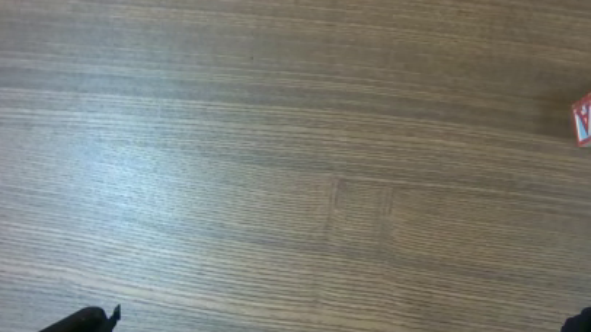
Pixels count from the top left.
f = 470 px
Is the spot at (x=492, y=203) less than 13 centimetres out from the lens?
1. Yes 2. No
2
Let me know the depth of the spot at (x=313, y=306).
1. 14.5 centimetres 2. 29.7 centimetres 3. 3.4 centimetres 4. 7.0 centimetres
2
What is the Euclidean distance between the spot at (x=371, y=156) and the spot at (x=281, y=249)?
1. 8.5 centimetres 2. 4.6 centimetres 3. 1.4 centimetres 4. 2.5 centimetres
1
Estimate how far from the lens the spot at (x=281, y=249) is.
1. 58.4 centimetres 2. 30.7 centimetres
2
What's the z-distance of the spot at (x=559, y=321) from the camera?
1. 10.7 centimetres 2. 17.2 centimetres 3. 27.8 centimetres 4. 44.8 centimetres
3
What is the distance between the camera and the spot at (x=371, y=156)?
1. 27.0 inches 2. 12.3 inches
2
